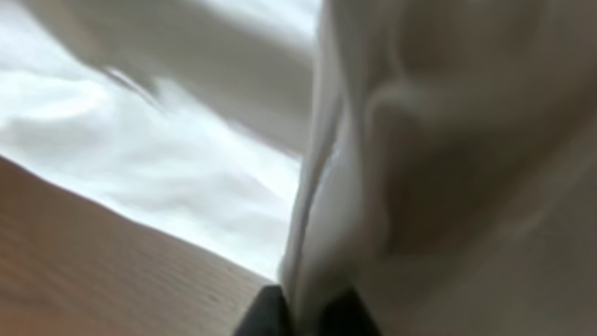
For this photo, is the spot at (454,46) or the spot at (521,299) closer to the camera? spot at (454,46)
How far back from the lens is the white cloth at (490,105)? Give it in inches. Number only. 7
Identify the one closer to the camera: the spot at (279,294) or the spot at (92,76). spot at (279,294)
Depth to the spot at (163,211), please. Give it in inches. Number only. 10
